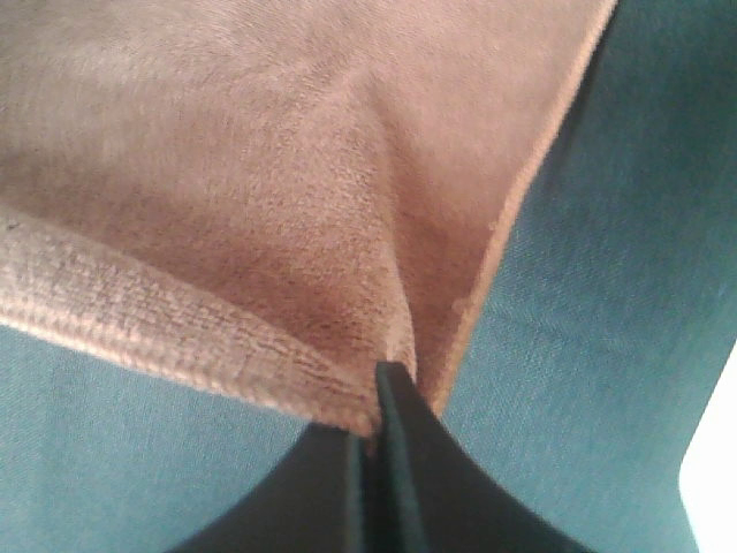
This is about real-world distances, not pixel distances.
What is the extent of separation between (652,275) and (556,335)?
48 mm

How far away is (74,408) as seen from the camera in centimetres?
32.4

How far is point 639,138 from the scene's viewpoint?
9.39 inches

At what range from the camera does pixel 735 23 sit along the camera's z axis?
0.731ft

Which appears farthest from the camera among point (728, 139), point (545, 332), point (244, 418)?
point (244, 418)

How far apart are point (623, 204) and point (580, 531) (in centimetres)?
16.4

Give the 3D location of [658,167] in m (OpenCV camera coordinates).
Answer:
(0.119, -0.037, 0.240)

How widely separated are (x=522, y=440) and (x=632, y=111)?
0.521 feet

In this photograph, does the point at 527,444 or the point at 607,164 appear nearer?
the point at 607,164

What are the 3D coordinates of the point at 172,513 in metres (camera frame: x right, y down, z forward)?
(-0.112, 0.146, 0.331)

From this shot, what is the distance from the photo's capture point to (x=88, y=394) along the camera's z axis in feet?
1.049

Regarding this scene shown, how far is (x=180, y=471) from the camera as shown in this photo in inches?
12.68

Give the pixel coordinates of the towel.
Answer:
[232, 173]

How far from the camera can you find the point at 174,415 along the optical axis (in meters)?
0.313

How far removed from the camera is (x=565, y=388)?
0.271m

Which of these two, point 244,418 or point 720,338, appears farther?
point 244,418

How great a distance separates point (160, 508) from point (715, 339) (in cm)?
30.0

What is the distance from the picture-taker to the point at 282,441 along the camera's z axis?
1.003ft
